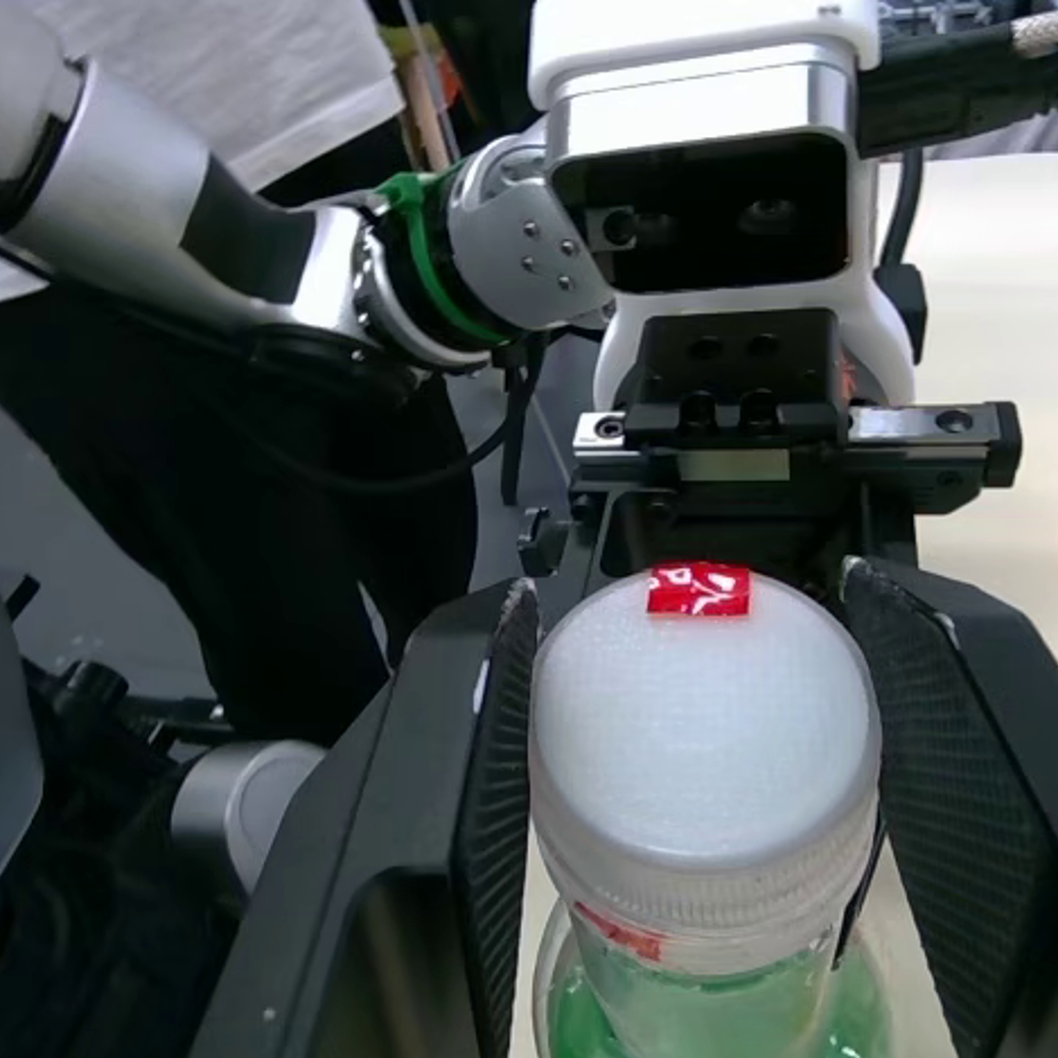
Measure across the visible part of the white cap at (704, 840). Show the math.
Real span ~ 3.7 cm
Edge pixels: (704, 616), (704, 973)
Apparent span = 973 - 616 = 357 px
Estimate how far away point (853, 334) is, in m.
0.15
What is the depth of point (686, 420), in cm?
14.4
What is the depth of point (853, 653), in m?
0.09
